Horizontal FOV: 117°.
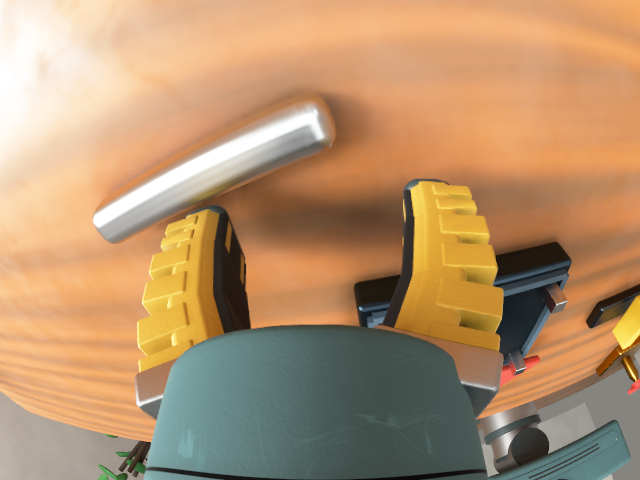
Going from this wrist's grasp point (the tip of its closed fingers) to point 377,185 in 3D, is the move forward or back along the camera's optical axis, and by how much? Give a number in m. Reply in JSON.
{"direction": "forward", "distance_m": 0.019}

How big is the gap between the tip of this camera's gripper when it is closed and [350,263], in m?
0.053

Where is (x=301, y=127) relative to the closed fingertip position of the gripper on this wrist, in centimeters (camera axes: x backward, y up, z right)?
(2.1, 3.6, -0.5)

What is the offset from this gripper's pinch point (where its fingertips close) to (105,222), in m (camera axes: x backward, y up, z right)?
(0.002, 0.007, -0.095)

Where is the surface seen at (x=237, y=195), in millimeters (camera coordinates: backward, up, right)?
(-138, 20, -37)

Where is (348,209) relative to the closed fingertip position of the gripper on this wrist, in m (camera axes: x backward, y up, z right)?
(-0.027, 0.013, 0.014)

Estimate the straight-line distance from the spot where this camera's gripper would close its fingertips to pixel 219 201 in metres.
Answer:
0.053

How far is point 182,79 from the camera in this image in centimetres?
10.3

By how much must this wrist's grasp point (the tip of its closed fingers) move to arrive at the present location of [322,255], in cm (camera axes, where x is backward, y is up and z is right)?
(-4.4, -0.9, 0.2)

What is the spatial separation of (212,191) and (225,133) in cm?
2.2

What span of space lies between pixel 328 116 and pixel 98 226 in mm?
111

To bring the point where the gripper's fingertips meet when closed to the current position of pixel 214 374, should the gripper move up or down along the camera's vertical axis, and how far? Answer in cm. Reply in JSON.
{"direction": "down", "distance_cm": 2.1}

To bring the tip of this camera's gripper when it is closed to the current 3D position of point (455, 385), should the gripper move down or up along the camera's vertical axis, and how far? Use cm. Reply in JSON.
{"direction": "down", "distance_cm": 2.6}

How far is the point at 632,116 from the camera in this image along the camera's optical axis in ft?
0.351

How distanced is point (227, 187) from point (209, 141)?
0.73 inches

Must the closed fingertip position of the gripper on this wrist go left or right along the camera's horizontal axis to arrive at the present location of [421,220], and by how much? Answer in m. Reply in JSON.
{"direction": "right", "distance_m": 0.032}

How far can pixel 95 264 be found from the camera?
0.527ft

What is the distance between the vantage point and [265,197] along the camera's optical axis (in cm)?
13.9

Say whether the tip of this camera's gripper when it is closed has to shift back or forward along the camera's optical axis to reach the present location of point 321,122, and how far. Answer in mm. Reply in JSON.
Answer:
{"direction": "back", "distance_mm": 20}

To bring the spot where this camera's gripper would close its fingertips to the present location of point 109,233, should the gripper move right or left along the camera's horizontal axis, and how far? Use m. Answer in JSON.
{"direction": "left", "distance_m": 0.095}
